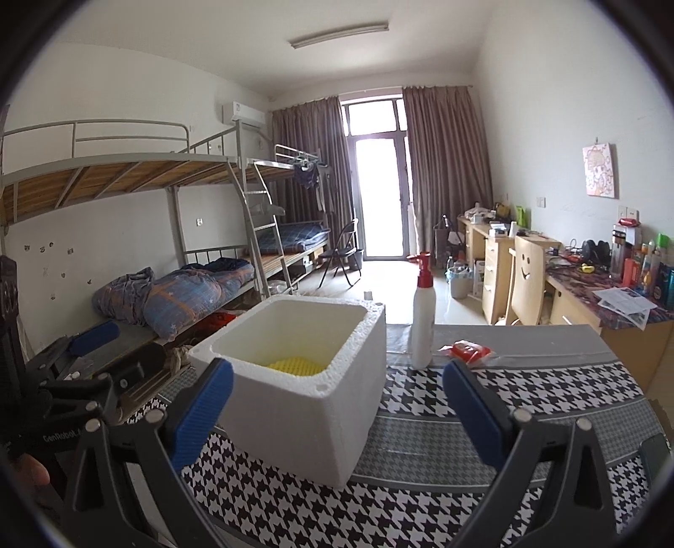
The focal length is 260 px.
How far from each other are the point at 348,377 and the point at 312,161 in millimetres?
3376

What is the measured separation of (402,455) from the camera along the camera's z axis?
264mm

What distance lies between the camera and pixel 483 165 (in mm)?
2959

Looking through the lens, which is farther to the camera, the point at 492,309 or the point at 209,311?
the point at 492,309

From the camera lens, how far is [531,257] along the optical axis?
91.2 cm

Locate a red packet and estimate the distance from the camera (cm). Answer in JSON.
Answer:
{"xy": [466, 350], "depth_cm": 41.6}

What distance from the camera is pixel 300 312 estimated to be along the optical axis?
35.4cm

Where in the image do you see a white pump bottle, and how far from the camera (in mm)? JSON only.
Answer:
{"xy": [422, 321], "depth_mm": 396}

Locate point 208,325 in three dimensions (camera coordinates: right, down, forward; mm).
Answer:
(-1038, 308, 1874)

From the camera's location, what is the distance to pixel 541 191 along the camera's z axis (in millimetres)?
1563

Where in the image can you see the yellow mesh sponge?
[295, 366]

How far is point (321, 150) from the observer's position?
3585 millimetres

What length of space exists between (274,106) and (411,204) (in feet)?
9.422

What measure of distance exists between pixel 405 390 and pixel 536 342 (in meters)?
0.322

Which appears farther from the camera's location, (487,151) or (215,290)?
(487,151)

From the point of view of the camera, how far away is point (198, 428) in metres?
0.070

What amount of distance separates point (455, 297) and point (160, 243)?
120.15 inches

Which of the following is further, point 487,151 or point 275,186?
point 275,186

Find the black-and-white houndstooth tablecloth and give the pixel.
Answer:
(506, 396)

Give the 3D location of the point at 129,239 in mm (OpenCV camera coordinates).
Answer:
(-1894, -431, 1748)

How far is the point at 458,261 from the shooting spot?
275.8 cm
